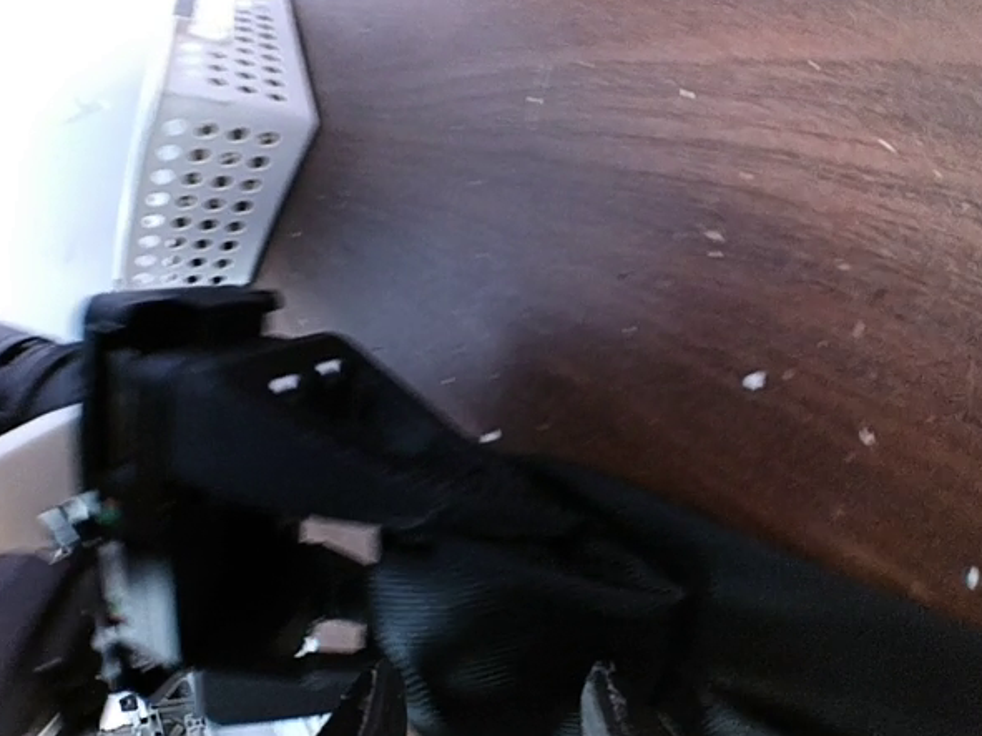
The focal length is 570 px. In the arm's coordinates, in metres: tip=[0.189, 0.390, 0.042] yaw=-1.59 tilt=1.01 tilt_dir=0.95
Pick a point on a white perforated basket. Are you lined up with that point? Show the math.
White perforated basket: at (228, 128)
Going straight down, the gripper lands at: (605, 642)
Error right in the picture ~ -0.165 m
Error up in the picture ~ 0.186 m
Picture right, in the arm's axes = (cos(yaw), sin(yaw)) = (cos(-1.59), sin(-1.59)) = (-0.019, -1.000)
Picture up, in the arm's axes = (-sin(yaw), cos(yaw)) = (1.000, -0.019)
Move = error right * picture right + error up * picture up = -0.165 * (-0.019, -1.000) + 0.186 * (1.000, -0.019) = (0.189, 0.161) m
Goal = tip + move = (0.189, 0.390) + (0.189, 0.161) = (0.378, 0.551) m
Length of the move = sqrt(0.189**2 + 0.161**2) = 0.248 m
Lined up (within 0.02 m)? 0.248 >= 0.02, so no
